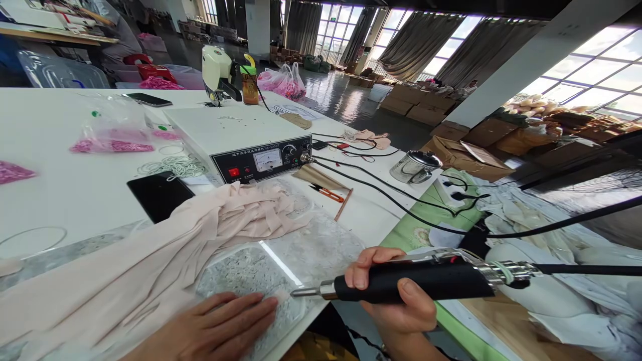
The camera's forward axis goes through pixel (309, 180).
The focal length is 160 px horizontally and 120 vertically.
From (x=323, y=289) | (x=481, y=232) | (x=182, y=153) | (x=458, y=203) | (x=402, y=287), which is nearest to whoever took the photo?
(x=402, y=287)

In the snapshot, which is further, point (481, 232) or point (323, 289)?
point (481, 232)

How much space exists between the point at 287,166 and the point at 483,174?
3.986 feet

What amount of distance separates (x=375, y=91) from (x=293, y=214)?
8433mm

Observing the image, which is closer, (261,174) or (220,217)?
(220,217)

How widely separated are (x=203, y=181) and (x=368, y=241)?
40.4 cm

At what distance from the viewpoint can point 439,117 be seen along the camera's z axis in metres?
4.883

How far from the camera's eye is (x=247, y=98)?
0.775m

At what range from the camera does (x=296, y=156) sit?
1.377 feet

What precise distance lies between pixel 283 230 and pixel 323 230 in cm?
8.1

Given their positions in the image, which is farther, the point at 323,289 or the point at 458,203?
the point at 458,203

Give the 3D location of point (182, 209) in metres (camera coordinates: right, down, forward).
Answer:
(-0.215, 0.065, 0.266)

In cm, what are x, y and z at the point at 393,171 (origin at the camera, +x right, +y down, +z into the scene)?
(29.4, -4.2, 55.3)

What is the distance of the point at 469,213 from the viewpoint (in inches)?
23.22

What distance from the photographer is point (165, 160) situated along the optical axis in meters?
0.392

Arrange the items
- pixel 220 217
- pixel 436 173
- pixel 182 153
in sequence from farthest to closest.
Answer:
pixel 436 173 > pixel 182 153 > pixel 220 217

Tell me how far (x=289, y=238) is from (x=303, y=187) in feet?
0.559

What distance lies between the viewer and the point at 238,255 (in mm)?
253

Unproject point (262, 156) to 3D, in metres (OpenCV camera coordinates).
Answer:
(-0.101, -0.070, 0.343)

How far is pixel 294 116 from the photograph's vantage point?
78.6cm

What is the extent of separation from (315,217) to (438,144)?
119.3cm

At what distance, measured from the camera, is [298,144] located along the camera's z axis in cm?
40.5

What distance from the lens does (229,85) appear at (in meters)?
0.553
